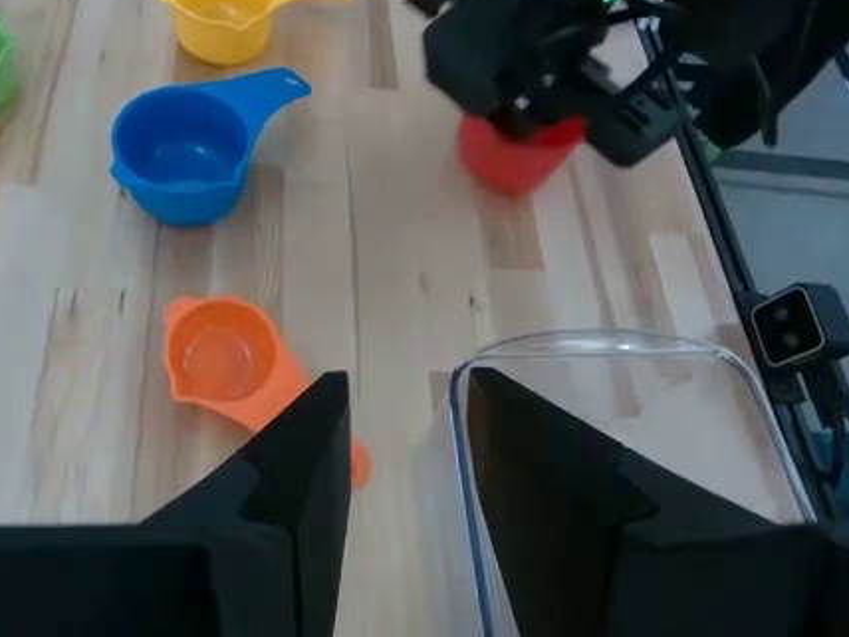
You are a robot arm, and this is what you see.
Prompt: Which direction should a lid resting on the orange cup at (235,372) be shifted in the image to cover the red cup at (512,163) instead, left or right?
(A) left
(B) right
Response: (B)

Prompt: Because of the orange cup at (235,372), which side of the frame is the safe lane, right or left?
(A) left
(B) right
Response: (B)

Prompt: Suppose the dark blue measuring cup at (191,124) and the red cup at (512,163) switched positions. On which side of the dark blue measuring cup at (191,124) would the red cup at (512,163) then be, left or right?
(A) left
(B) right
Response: (A)

